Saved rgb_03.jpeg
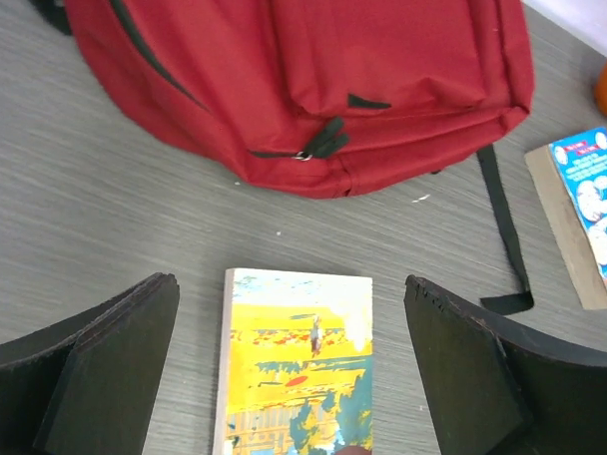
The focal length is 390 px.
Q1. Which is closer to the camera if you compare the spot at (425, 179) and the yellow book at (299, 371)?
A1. yellow book at (299, 371)

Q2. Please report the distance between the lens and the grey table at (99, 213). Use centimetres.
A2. 29.2

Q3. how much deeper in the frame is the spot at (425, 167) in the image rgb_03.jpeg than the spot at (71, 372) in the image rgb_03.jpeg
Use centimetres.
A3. 28.5

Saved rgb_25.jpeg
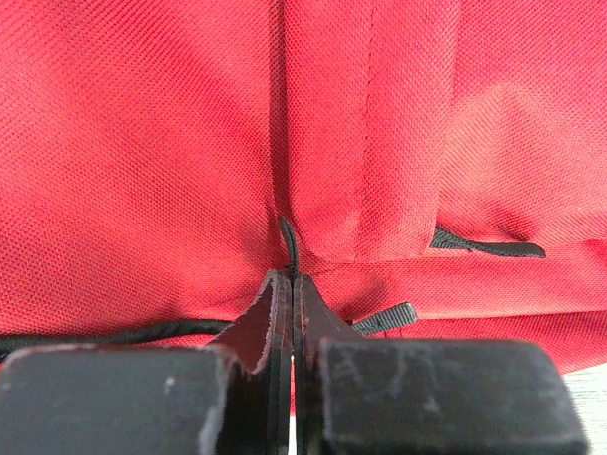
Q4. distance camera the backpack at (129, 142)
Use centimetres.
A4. 10.8

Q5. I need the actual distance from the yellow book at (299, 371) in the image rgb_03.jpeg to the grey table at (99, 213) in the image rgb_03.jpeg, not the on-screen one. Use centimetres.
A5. 19.2

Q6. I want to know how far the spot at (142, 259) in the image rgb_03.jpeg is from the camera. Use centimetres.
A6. 29.7

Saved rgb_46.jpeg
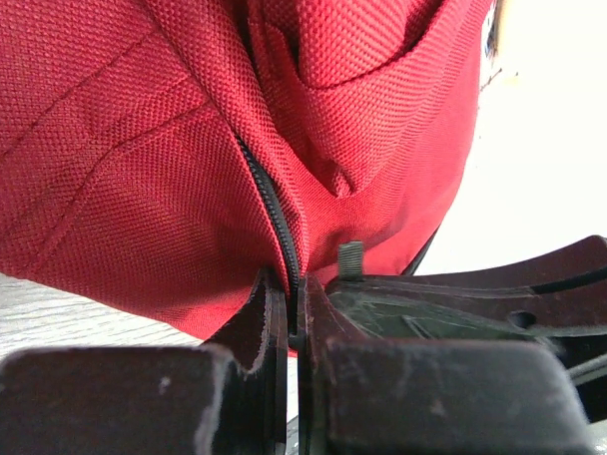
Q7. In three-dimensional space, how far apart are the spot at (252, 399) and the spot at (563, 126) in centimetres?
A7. 79.5

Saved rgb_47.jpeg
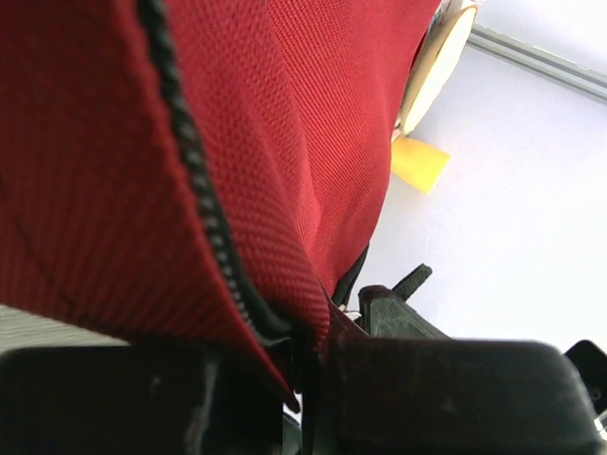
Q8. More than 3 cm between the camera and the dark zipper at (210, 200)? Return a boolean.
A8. True

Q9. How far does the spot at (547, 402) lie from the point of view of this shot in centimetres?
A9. 3.2

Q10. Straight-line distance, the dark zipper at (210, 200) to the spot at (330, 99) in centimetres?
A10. 10.2

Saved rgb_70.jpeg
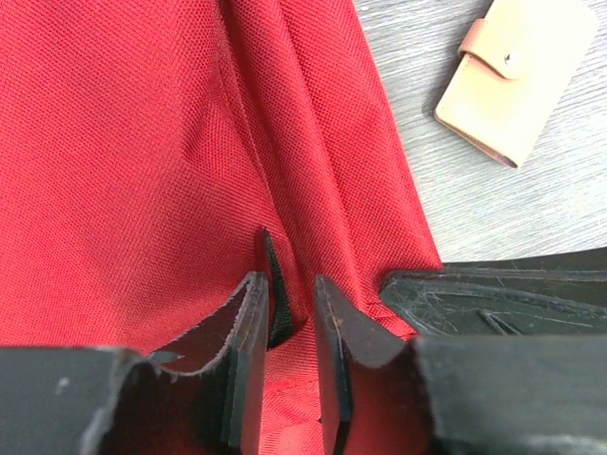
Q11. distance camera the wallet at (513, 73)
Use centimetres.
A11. 25.0

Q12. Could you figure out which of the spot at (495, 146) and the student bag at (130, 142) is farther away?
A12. spot at (495, 146)

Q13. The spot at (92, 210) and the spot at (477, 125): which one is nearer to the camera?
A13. spot at (92, 210)

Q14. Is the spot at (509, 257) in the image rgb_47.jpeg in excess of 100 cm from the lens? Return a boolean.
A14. False

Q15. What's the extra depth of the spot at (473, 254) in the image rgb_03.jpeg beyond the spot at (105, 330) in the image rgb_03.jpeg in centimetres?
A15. 32.3

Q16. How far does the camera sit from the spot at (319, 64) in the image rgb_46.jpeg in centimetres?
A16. 9.6

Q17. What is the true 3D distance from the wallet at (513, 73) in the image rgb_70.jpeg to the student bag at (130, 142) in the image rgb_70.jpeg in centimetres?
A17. 23.7

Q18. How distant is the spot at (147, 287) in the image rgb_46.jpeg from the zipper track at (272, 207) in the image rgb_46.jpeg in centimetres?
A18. 5.8

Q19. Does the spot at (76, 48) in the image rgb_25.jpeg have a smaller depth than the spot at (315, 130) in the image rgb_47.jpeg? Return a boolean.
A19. True

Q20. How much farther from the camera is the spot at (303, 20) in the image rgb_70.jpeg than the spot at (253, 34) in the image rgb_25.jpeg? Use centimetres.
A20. 3.2

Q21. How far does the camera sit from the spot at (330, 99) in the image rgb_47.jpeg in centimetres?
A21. 14.8

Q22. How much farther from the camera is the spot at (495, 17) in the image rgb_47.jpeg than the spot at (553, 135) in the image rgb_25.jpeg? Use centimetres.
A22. 61.6

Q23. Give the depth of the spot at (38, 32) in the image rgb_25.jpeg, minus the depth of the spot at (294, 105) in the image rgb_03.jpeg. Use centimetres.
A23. -24.4

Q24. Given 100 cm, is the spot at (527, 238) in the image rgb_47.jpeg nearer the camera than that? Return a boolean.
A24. True

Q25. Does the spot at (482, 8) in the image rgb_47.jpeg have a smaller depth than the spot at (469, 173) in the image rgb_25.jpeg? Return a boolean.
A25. False

